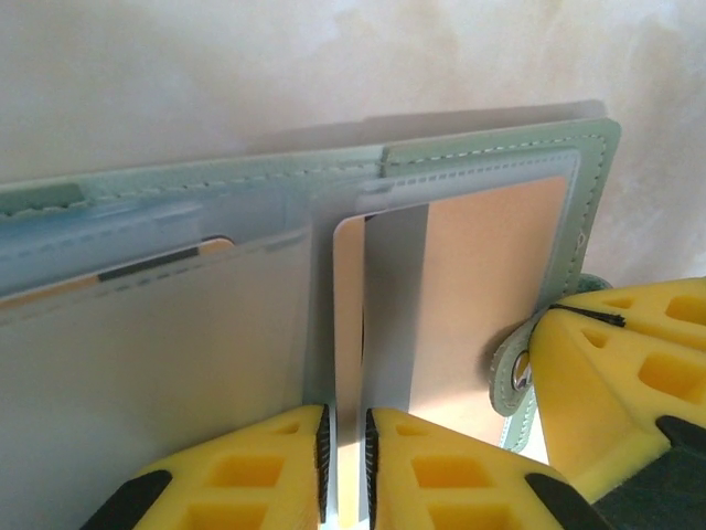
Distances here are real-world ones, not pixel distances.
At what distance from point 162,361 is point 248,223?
27mm

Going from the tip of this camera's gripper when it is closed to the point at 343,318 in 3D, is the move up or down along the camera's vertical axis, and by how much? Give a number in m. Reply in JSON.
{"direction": "up", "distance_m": 0.025}

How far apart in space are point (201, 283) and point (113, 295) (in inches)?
0.50

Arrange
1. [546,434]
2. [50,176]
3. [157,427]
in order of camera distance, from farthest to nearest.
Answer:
[546,434]
[157,427]
[50,176]

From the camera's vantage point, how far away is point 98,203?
59 millimetres

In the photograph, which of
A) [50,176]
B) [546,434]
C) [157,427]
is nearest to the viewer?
[50,176]

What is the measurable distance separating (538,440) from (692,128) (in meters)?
0.11

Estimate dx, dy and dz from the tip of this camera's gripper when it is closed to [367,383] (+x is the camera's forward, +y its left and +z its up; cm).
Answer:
(-0.3, -0.4, 1.0)

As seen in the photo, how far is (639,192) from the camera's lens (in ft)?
0.38

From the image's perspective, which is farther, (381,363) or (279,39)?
(381,363)

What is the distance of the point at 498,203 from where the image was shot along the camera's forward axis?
0.09 meters

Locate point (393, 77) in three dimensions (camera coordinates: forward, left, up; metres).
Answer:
(0.070, -0.008, 0.031)

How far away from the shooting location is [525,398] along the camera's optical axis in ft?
0.40

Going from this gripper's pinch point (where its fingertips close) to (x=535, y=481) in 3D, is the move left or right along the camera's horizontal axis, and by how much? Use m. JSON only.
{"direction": "right", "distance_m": 0.026}

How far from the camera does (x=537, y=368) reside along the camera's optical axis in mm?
104

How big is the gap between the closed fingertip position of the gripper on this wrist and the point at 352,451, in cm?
0.7

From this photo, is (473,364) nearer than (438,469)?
No

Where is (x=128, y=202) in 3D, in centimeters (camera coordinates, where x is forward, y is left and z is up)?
(6.0, 3.0, 0.9)

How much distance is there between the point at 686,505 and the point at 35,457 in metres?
0.11

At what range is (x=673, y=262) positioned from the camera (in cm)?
14.0

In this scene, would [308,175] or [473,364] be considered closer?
[308,175]

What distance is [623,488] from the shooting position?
0.251ft

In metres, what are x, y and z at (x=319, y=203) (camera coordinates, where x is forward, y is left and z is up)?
(0.071, 0.004, 0.011)

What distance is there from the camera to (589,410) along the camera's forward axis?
0.08 metres

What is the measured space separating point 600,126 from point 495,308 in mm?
45

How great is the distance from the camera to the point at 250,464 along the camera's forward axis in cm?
7.1

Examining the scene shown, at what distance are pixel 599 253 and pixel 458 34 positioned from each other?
0.08 m
